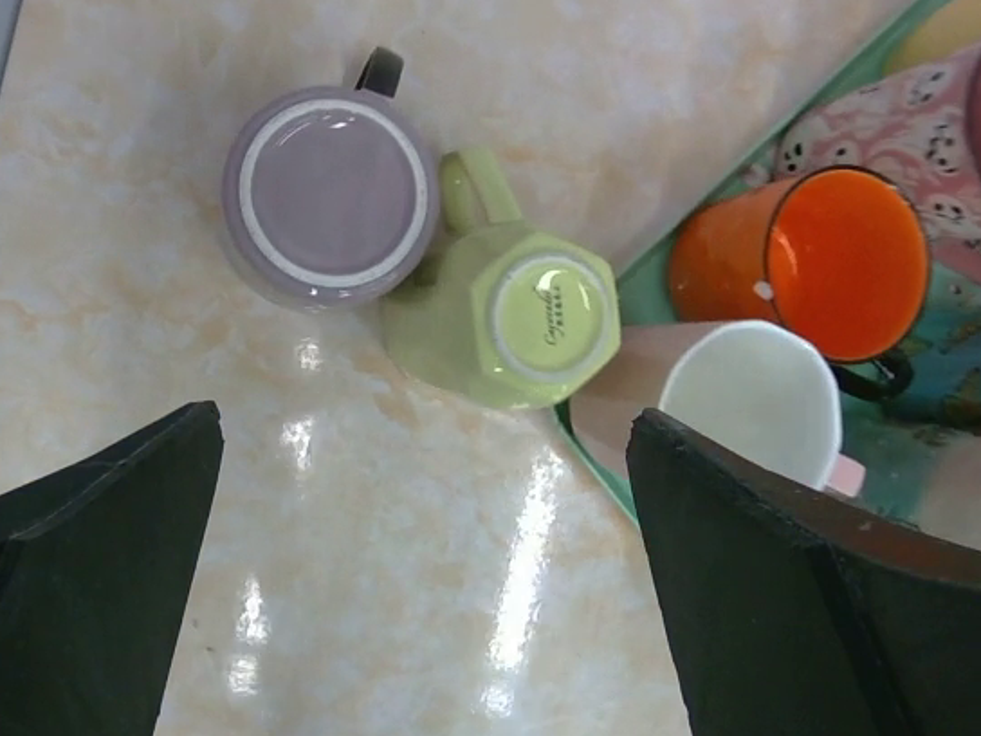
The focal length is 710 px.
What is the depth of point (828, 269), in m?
0.354
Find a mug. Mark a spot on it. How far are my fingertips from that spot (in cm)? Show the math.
Where the fingertips would meet: at (419, 427), depth ≈ 14.9 cm
Mug: at (327, 181), depth ≈ 26.2 cm
Forward = object depth − fingertip depth = 26.2 − 14.9 = 11.3 cm
Right of the fingertips ≈ -3.4 cm
Down from the fingertips ≈ -7.7 cm
Straight-line distance = √(forward² + right² + down²) = √(11.3² + (-3.4)² + (-7.7)²) = 14.1 cm
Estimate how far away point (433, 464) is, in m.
0.364
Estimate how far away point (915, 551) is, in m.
0.075
